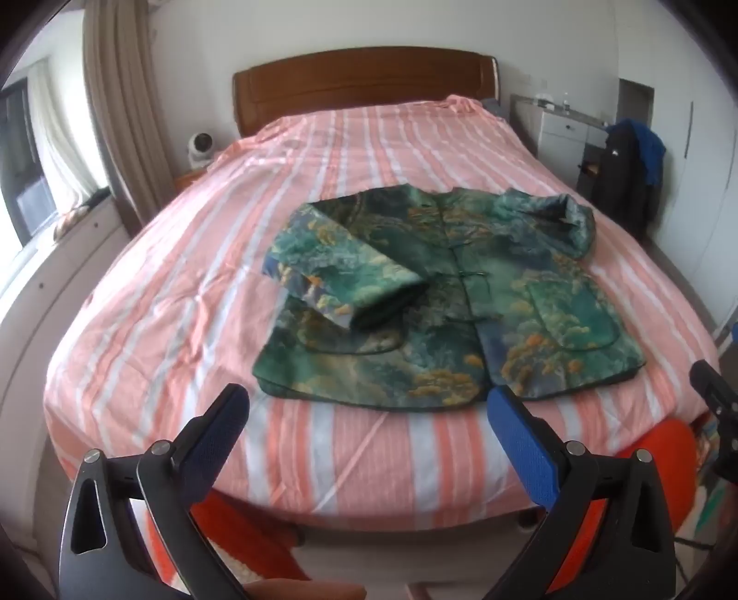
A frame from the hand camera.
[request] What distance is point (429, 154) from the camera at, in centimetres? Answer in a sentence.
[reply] The camera is 112.1 cm from point (429, 154).
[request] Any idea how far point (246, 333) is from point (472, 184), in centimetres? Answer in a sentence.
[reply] I'd say 84.6 cm.
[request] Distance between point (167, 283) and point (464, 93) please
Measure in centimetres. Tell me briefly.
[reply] 212.8 cm or so.
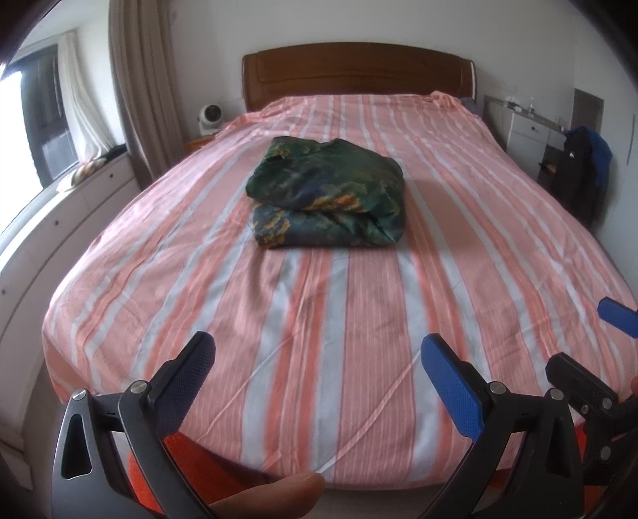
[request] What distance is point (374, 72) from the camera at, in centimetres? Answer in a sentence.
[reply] The camera is 134.8 cm from point (374, 72).
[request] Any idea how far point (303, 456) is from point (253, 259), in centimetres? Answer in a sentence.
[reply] I'd say 28.5 cm.
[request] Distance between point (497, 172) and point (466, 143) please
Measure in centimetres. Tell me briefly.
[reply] 39.9 cm or so.
